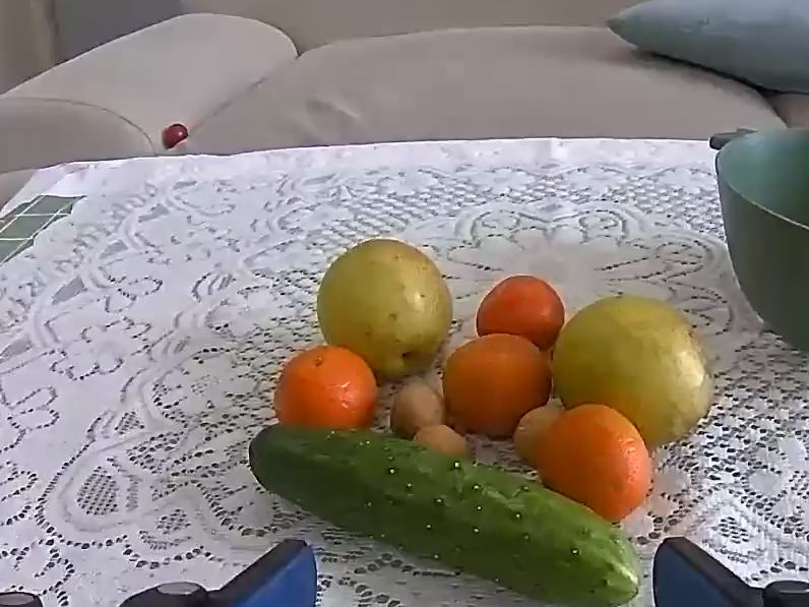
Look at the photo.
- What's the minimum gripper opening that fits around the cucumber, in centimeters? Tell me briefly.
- Somewhere near 3.6 cm.
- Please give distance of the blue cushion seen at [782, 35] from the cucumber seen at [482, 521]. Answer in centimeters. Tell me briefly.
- Approximately 79.9 cm.
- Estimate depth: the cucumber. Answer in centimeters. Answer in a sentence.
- The depth is 25.0 cm.
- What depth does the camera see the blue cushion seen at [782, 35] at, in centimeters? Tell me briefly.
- 79.9 cm, roughly.
